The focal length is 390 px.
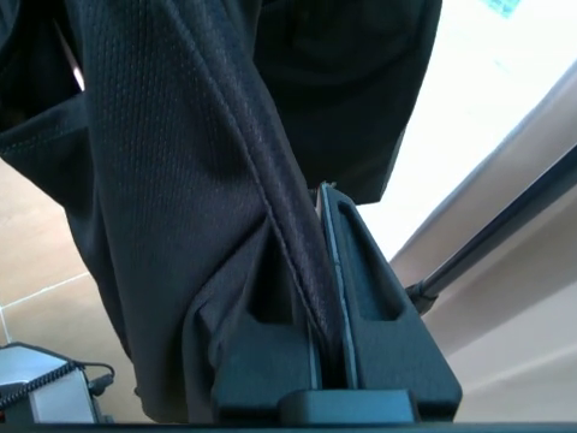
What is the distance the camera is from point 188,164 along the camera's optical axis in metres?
0.108

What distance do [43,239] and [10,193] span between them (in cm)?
21.7

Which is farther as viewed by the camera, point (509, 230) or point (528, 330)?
point (528, 330)

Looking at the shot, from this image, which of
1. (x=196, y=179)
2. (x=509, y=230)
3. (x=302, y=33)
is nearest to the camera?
(x=196, y=179)

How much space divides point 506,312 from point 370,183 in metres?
0.295

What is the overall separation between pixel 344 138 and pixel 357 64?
114 millimetres

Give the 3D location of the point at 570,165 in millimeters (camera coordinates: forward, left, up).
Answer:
(250, -182, 33)

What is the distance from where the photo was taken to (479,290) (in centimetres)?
62.6

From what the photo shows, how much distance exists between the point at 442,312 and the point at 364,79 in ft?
1.480

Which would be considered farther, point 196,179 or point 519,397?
point 519,397

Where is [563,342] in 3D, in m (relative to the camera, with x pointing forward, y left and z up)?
(0.540, -0.384, -0.176)

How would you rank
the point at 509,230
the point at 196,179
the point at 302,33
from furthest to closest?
the point at 302,33 > the point at 509,230 > the point at 196,179

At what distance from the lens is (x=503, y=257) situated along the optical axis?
22.04 inches

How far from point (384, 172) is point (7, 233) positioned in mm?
1131

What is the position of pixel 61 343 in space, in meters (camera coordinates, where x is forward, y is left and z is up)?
(1.024, 0.607, -0.341)

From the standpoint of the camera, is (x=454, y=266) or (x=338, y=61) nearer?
(x=454, y=266)

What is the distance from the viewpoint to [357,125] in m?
0.590

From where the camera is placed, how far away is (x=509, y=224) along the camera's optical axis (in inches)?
12.02

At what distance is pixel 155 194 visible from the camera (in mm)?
110

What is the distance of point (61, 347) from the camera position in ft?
3.340

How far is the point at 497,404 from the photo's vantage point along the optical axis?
28.51 inches

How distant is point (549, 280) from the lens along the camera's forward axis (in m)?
0.518

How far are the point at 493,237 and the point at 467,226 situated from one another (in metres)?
0.267
